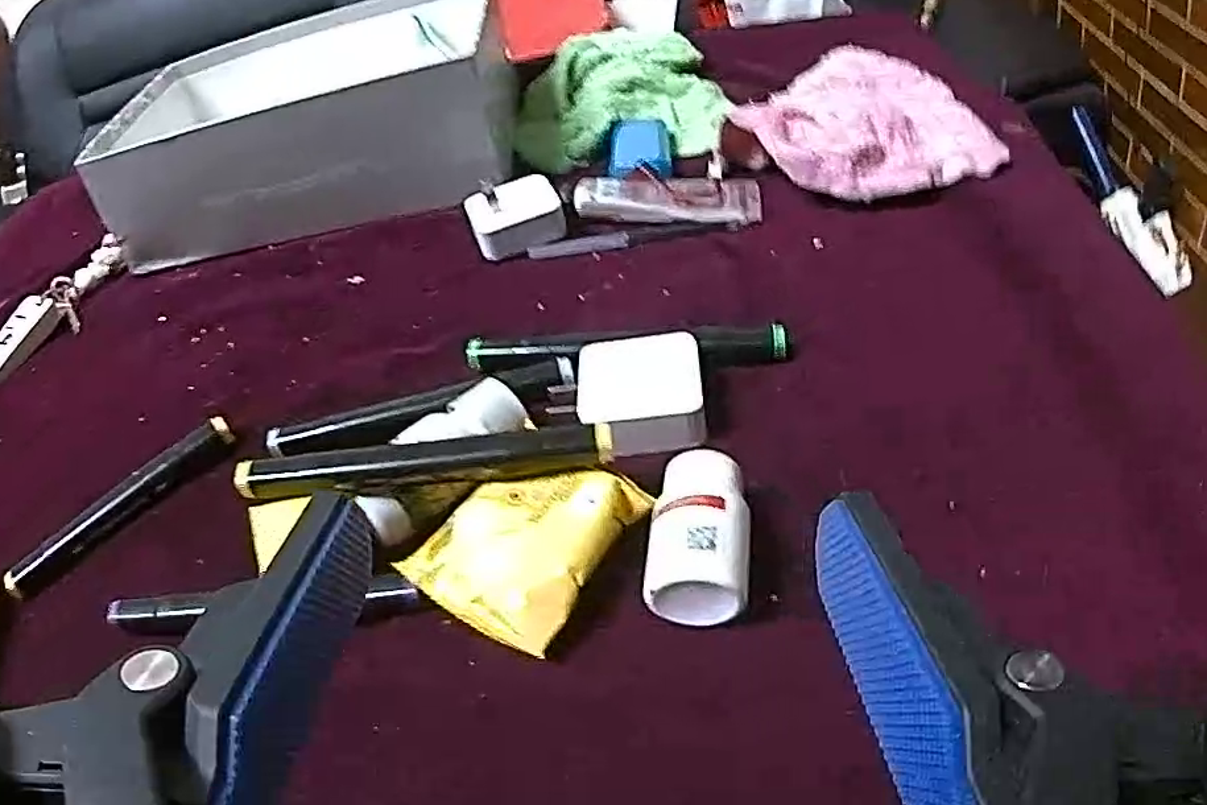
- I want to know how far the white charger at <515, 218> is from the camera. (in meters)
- 0.443 m.
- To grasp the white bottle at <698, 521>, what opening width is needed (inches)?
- 1.3 in.
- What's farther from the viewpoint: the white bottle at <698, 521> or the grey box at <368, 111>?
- The grey box.
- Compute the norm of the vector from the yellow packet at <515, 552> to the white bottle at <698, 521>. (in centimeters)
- 6.5 cm.
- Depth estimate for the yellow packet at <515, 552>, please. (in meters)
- 0.274 m.
